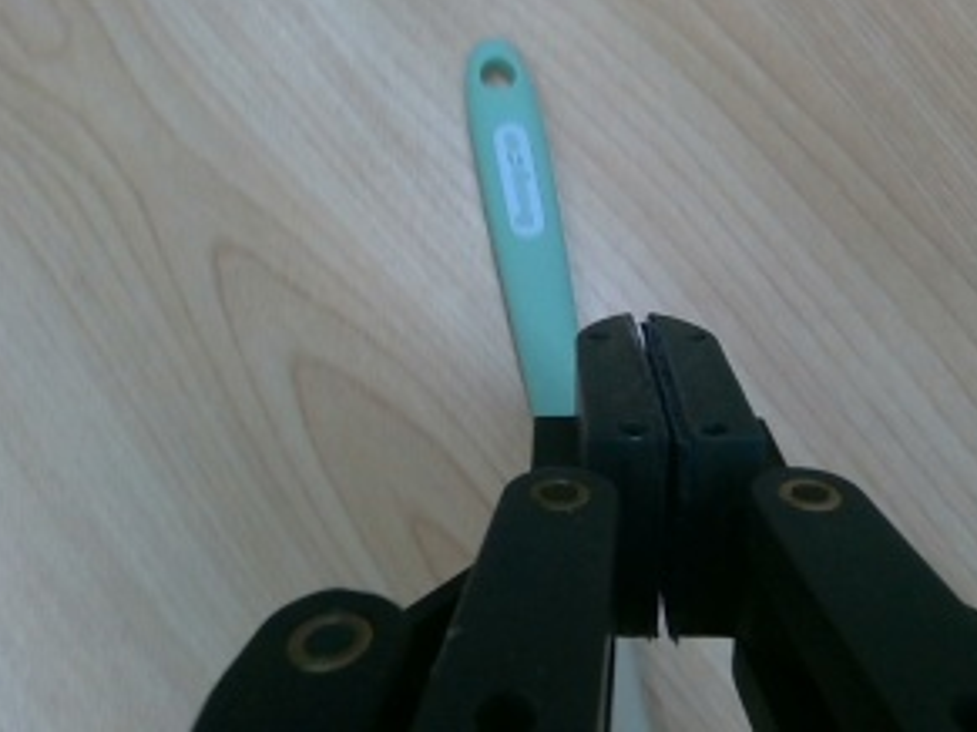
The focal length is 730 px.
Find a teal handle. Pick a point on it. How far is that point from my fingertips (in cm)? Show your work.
Where the fingertips would meet: at (633, 384), depth ~ 11.2 cm
Teal handle: at (505, 132), depth ~ 14.9 cm
Forward = object depth - fingertip depth = 14.9 - 11.2 = 3.7 cm
Right of the fingertips ~ -2.3 cm
Down from the fingertips ~ -4.9 cm
Straight-line distance = sqrt(forward**2 + right**2 + down**2) = sqrt(3.7**2 + (-2.3)**2 + (-4.9)**2) = 6.6 cm
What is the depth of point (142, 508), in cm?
13.3
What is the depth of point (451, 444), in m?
0.142
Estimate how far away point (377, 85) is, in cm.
15.1
